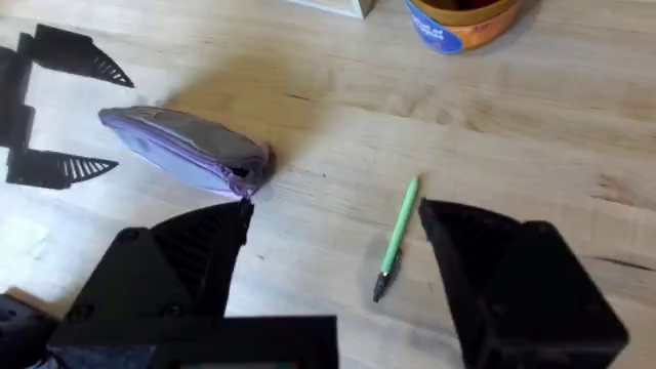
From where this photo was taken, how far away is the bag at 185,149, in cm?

About 41.4 cm.

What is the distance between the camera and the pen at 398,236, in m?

Roughly 0.424 m.

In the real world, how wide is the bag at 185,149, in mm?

That'd be about 75 mm.

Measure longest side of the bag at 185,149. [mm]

That's around 212 mm.

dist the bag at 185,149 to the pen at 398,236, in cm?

Around 25.6 cm, point to point.

